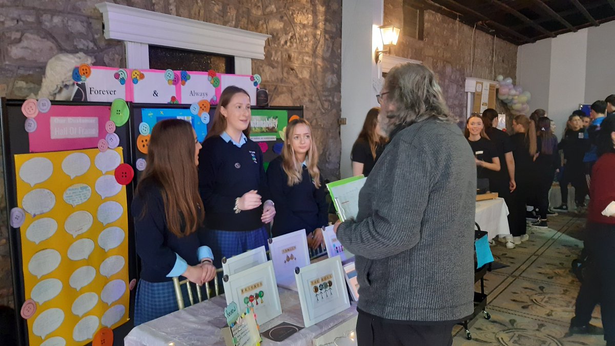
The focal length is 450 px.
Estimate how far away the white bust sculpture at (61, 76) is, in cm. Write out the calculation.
Endpoints: (28, 97), (93, 59)
True size ≈ 43.0 cm
Apparent size = sqrt((93 - 28)^2 + (97 - 59)^2) = 75 px
Depth = focal length * true size / apparent size = 450 * 43.0 / 75 = 258.0 cm
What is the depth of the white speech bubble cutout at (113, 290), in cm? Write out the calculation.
Endpoints: (102, 301), (124, 281)
True size ≈ 16.7 cm
Apparent size = sqrt((124 - 102)^2 + (301 - 281)^2) = 30 px
Depth = focal length * true size / apparent size = 450 * 16.7 / 30 = 250.5 cm
